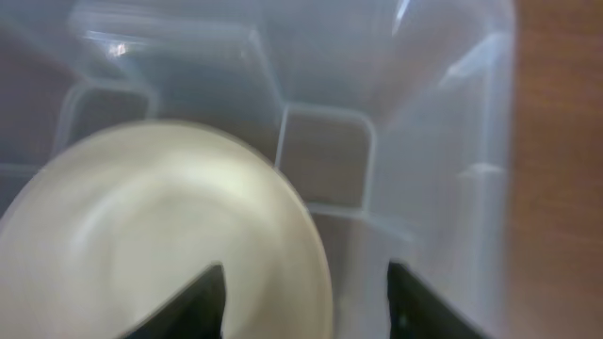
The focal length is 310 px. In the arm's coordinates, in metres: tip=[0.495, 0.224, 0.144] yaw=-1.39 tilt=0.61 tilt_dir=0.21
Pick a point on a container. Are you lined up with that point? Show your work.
Container: at (356, 85)
Spot straight below the gripper: (302, 253)
Error right in the picture ≈ 0.044 m
Error up in the picture ≈ 0.131 m
Picture right, in the arm's axes = (cos(yaw), sin(yaw)) = (cos(-1.39), sin(-1.39)) = (0.180, -0.984)
Picture up, in the arm's axes = (-sin(yaw), cos(yaw)) = (0.984, 0.180)
Move = error right * picture right + error up * picture up = 0.044 * (0.180, -0.984) + 0.131 * (0.984, 0.180) = (0.137, -0.020) m
Target = tip + move = (0.495, 0.224) + (0.137, -0.020) = (0.632, 0.204) m
Distance to move = sqrt(0.137^2 + (-0.020)^2) = 0.138 m
Lined up (within 0.02 m)? 0.138 >= 0.02, so no
